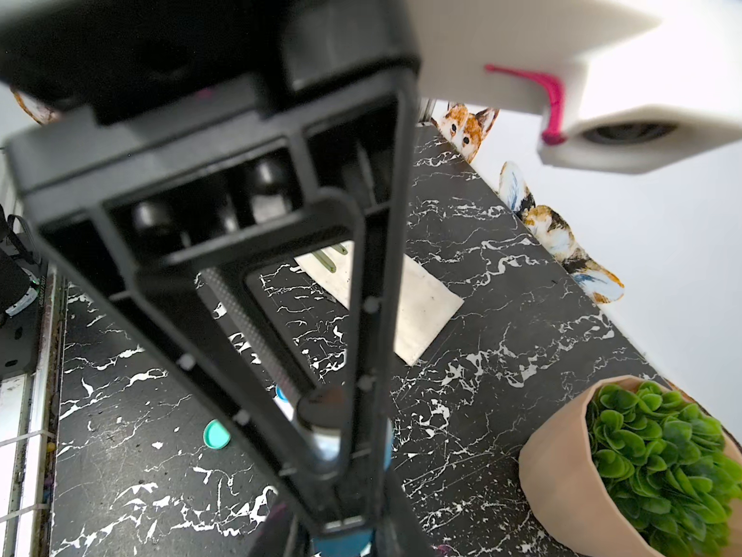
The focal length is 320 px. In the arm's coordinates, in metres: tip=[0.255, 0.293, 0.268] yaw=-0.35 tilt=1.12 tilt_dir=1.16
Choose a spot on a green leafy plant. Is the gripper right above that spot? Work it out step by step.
Green leafy plant: at (670, 476)
Going straight down, the gripper lands at: (345, 473)
Error right in the picture ≈ 0.264 m
Error up in the picture ≈ 0.027 m
Picture right, in the arm's axes = (cos(yaw), sin(yaw)) = (cos(-0.35), sin(-0.35)) = (0.939, -0.343)
Picture up, in the arm's axes = (-sin(yaw), cos(yaw)) = (0.343, 0.939)
Move = error right * picture right + error up * picture up = 0.264 * (0.939, -0.343) + 0.027 * (0.343, 0.939) = (0.257, -0.065) m
New position = tip + move = (0.255, 0.293) + (0.257, -0.065) = (0.512, 0.228) m
Length of the move = sqrt(0.257^2 + (-0.065)^2) = 0.265 m
Lined up (within 0.02 m)? 0.265 >= 0.02, so no
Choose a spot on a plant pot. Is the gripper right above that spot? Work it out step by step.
Plant pot: at (574, 508)
Going straight down, the gripper lands at: (345, 473)
Error right in the picture ≈ 0.205 m
Error up in the picture ≈ 0.010 m (as if seen from straight overhead; perspective puts the point's pixel below the landing spot)
Picture right, in the arm's axes = (cos(yaw), sin(yaw)) = (cos(-0.35), sin(-0.35)) = (0.939, -0.343)
Picture up, in the arm's axes = (-sin(yaw), cos(yaw)) = (0.343, 0.939)
Move = error right * picture right + error up * picture up = 0.205 * (0.939, -0.343) + 0.010 * (0.343, 0.939) = (0.196, -0.061) m
New position = tip + move = (0.255, 0.293) + (0.196, -0.061) = (0.451, 0.232) m
Length of the move = sqrt(0.196^2 + (-0.061)^2) = 0.205 m
Lined up (within 0.02 m)? 0.205 >= 0.02, so no
